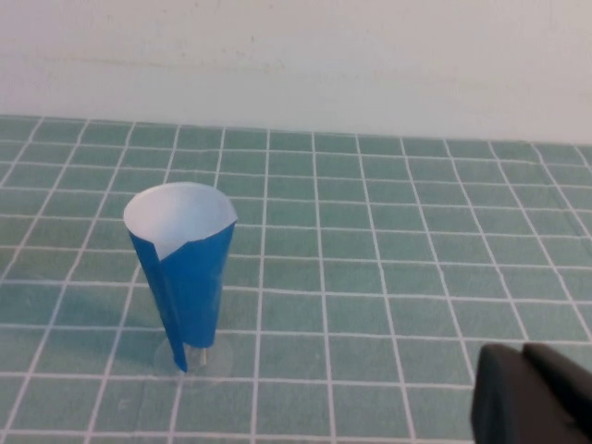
<question>Distance from camera to the spot at column 539, row 146 minus distance to the spot at column 228, row 339: what is it in cm? Format: JSON</question>
<answer>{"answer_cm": 21}</answer>
<question>distance camera the spot at column 78, row 344
Report lengths in cm. Format: JSON</question>
<answer>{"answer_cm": 35}</answer>
<question>Where along the depth axis is the spot at column 255, row 326, counting from the camera in cm? Format: JSON</question>
<answer>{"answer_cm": 37}</answer>
<question>Measure the straight-line distance from the spot at column 197, row 373 to the spot at column 539, row 146. Report lengths in cm. Format: JSON</question>
<answer>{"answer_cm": 42}</answer>
<question>How far does the camera sit from the spot at column 197, row 373 in cm? Format: JSON</question>
<answer>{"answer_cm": 34}</answer>
<question>What depth would a depth sensor at the camera report for the spot at column 129, row 421 in cm? Format: JSON</question>
<answer>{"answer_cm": 31}</answer>
<question>Tell me if the spot at column 223, row 338 is beyond 84cm from the camera. Format: JSON</question>
<answer>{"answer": false}</answer>
